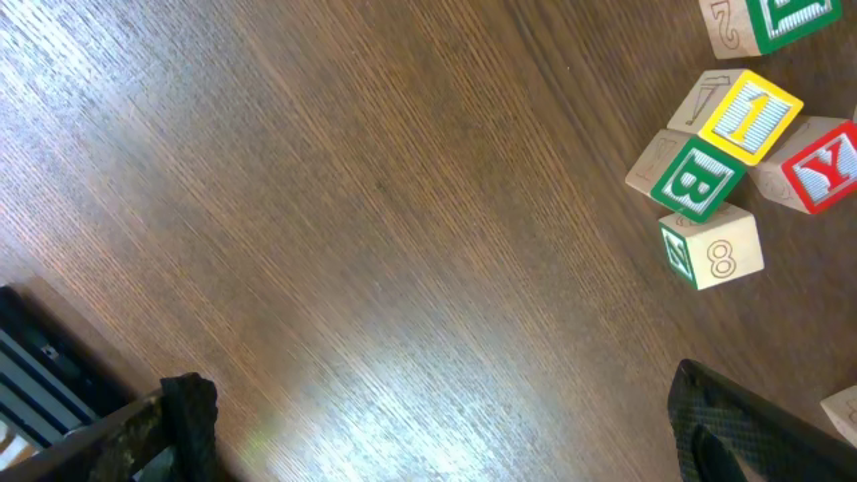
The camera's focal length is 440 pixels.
A hand reaching in from which edge of the photo is more likely to knock the green block at pixel (700, 178), right or left?

right

If an object sitting exactly at the photo's centre swapped places with the yellow block at pixel (754, 114), which way would that object move, right or left?

right

Which vertical line of a 3x3 composition grid lies farther from the yellow block at pixel (754, 114): left or right?

left

